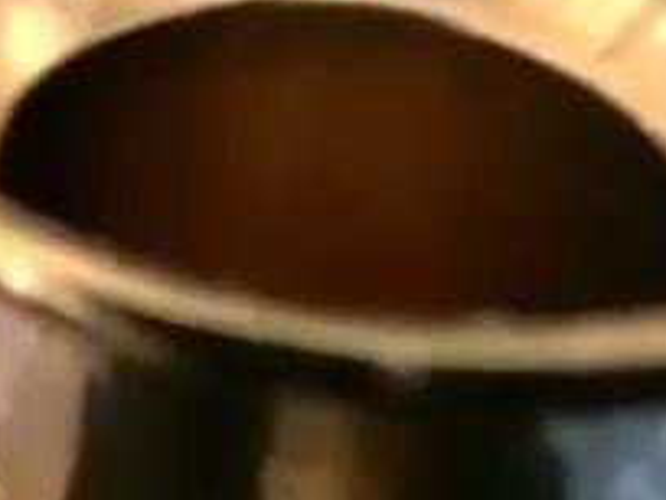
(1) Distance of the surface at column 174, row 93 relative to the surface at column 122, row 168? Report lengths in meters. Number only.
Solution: 0.008
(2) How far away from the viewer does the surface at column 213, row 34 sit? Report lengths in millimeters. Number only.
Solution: 94
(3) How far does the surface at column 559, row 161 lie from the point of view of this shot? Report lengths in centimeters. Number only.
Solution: 9.7
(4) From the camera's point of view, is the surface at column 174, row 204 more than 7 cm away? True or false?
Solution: True.
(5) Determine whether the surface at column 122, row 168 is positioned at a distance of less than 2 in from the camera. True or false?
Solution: False.
